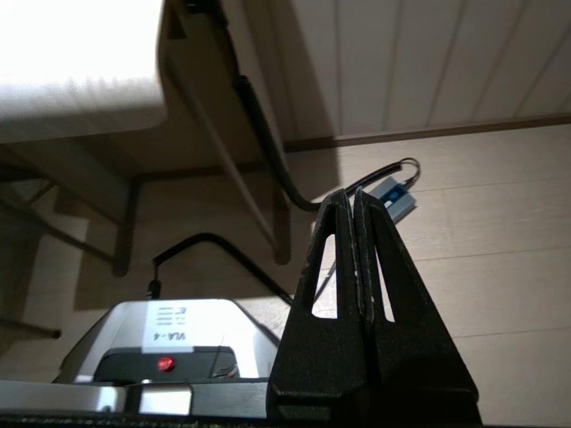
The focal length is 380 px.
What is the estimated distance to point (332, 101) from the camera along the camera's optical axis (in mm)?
985

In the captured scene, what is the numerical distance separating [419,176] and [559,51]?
0.44 metres

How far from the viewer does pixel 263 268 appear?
3.584ft

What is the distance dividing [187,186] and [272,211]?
0.959 ft

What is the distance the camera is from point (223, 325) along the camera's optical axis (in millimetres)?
749

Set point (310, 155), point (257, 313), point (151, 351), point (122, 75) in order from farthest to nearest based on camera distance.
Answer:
point (310, 155)
point (257, 313)
point (151, 351)
point (122, 75)

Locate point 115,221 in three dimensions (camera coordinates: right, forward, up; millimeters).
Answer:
(-506, 1200, -22)

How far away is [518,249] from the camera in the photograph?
0.95 metres

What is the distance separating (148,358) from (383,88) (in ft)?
2.61

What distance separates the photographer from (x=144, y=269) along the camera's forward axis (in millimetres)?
1161

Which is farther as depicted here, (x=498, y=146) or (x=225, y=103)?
(x=498, y=146)

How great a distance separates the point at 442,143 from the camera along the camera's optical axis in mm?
1106

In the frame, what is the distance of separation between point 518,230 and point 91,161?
1.18m

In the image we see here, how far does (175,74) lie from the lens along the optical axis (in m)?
0.43

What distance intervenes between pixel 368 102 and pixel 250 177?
1.390 feet

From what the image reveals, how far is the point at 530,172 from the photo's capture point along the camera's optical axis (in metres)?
1.03

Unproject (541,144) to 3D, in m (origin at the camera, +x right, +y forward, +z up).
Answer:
(0.741, 1.048, 0.203)

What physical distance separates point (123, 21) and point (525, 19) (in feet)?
2.50

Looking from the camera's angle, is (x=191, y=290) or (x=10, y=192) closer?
(x=191, y=290)

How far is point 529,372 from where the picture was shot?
846 millimetres

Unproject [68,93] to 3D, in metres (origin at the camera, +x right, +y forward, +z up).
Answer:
(-0.192, 0.358, 0.107)

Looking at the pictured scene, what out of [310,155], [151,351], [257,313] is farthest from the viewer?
[310,155]
